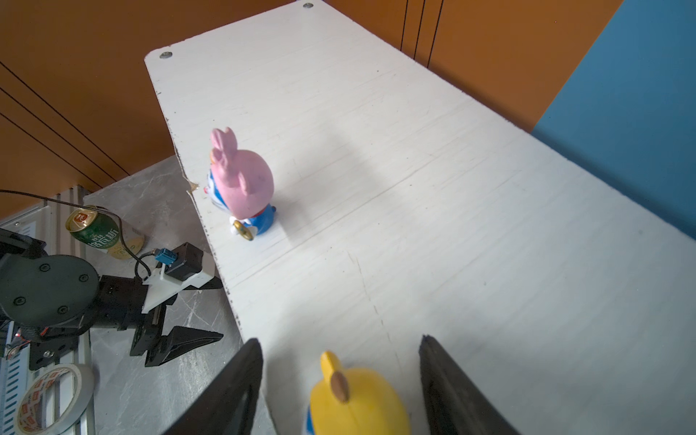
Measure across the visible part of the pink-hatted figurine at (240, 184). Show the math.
Actual size ~ 4.7 cm
Endpoints: (212, 143), (269, 226)
Size in pixels = sqrt((269 - 212)**2 + (226 - 143)**2) = 101 px
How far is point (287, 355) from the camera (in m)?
0.10
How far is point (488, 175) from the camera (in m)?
0.14
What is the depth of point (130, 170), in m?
0.68
